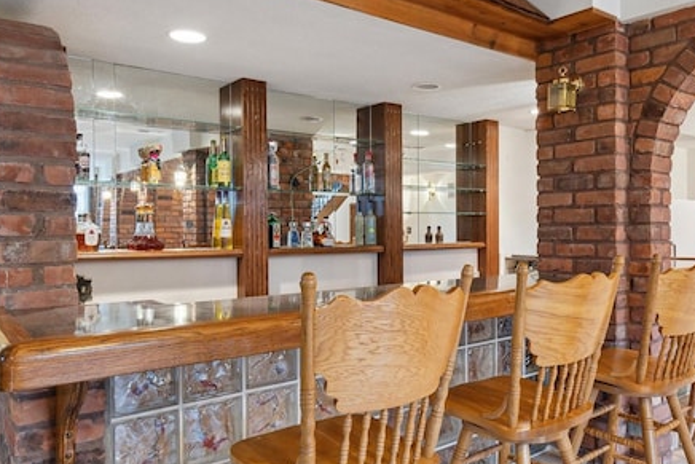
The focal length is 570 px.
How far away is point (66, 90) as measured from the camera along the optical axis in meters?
1.98

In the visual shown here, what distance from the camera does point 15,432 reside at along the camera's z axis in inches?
55.8

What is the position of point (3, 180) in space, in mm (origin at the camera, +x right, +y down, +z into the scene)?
(-1077, -162, 1872)

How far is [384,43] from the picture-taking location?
8.83 feet

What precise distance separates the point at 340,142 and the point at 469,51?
1.67 m

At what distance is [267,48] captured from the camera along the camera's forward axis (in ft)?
9.19

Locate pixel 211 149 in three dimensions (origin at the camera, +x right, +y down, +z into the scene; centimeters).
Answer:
(-86, -53, 368)

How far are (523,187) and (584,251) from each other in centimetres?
299

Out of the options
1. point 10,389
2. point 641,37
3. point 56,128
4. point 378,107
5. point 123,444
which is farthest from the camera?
point 378,107

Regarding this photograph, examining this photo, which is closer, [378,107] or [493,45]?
[493,45]

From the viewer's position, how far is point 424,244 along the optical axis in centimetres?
460

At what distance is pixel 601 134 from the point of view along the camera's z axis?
2.44 m

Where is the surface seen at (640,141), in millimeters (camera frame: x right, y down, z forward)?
(1292, -401, 2414)

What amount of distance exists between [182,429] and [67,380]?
53 centimetres

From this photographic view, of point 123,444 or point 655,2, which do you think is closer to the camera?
point 123,444

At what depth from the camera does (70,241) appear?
6.54 feet

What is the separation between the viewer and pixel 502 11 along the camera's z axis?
93.3 inches

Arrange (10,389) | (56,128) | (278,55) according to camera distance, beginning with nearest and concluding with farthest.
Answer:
(10,389) < (56,128) < (278,55)

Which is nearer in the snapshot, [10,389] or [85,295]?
[10,389]

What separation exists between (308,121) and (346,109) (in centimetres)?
33

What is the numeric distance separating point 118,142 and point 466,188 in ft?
9.63

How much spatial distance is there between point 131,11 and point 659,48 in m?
2.20

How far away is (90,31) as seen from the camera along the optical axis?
2535 millimetres
